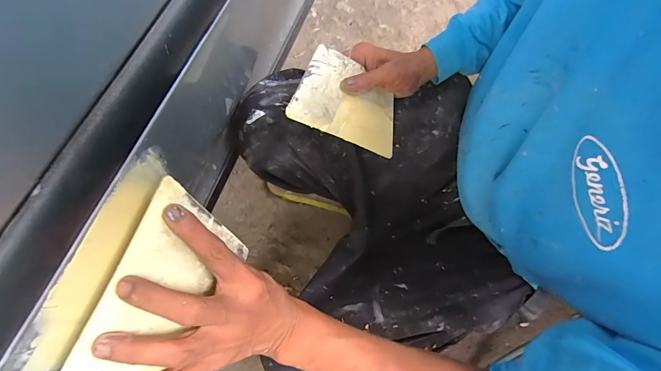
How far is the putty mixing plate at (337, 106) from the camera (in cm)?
39.3
